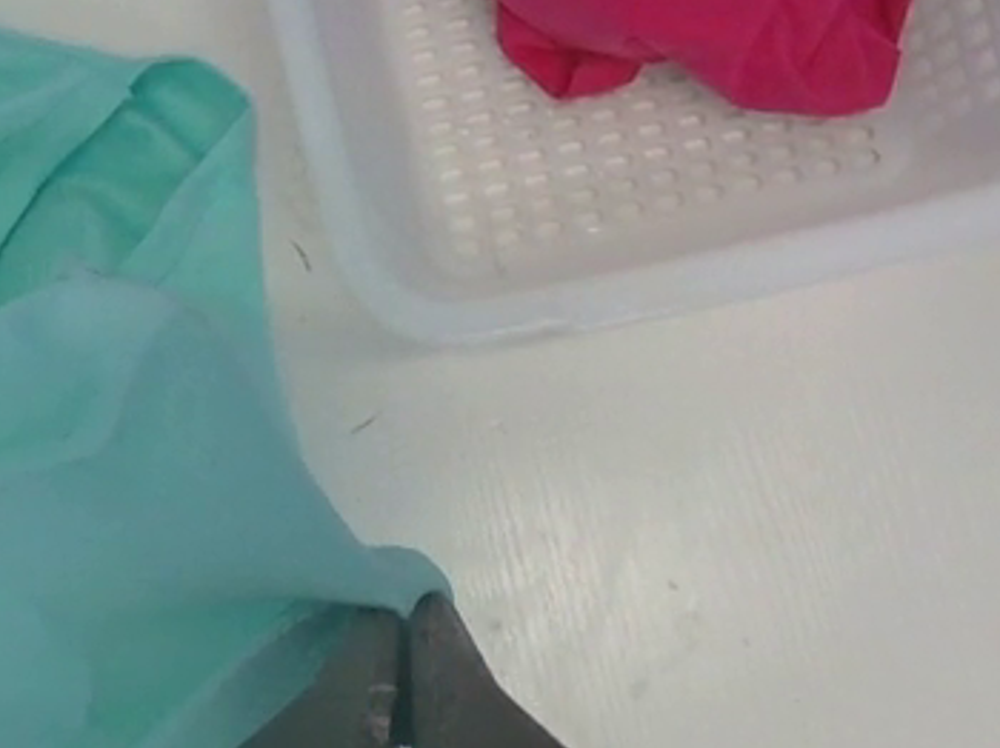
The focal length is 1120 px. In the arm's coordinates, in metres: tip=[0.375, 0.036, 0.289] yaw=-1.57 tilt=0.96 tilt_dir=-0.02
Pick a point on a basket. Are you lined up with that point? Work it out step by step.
Basket: at (730, 281)
Where the gripper would land, going straight down: (398, 591)
Offset right in the picture ~ 0.097 m
Offset up in the picture ~ 0.091 m
Picture right, in the arm's axes = (cos(yaw), sin(yaw)) = (cos(-1.57), sin(-1.57)) = (0.001, -1.000)
Picture up, in the arm's axes = (-sin(yaw), cos(yaw)) = (1.000, 0.001)
Move = offset right * picture right + offset up * picture up = 0.097 * (0.001, -1.000) + 0.091 * (1.000, 0.001) = (0.091, -0.097) m
New position = tip + move = (0.375, 0.036) + (0.091, -0.097) = (0.466, -0.061) m
Length of the move = sqrt(0.091**2 + (-0.097)**2) = 0.133 m
Lined up (within 0.02 m)? 0.133 >= 0.02, so no
